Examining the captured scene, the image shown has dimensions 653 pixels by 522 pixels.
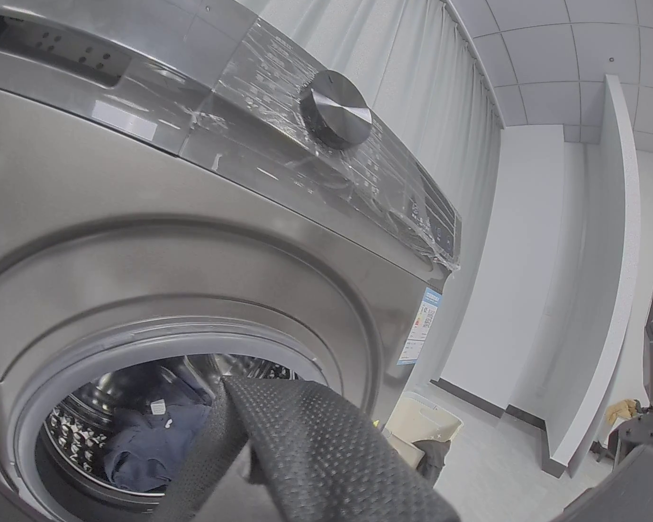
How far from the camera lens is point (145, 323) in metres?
0.123

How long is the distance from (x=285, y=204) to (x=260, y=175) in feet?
0.085

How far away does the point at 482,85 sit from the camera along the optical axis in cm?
181.1

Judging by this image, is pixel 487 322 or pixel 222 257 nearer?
pixel 222 257

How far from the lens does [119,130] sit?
0.286 feet

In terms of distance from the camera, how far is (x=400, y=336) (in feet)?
0.971

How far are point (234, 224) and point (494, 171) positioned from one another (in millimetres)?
2819

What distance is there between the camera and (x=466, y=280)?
2.040m

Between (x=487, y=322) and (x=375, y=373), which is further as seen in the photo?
(x=487, y=322)

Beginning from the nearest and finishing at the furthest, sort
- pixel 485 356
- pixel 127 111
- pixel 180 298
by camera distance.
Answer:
pixel 127 111, pixel 180 298, pixel 485 356

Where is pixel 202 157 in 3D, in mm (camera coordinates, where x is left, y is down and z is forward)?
(67, -57, 118)

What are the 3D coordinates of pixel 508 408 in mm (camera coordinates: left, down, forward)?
(-1654, 1293, 1730)

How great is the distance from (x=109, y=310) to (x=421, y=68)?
163.1cm

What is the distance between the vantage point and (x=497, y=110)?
2.117 metres

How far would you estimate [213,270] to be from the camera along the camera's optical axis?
0.148m

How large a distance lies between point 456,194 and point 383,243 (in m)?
1.656

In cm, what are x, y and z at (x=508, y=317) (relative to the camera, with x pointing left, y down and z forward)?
(-160.2, 49.0, 188.3)

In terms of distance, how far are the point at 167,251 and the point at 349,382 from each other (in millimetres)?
235

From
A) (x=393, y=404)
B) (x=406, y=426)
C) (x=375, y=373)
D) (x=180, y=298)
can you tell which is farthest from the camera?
(x=406, y=426)

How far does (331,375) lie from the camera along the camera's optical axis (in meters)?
0.242

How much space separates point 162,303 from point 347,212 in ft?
0.483

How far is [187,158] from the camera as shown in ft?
0.371

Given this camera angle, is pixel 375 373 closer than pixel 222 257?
No
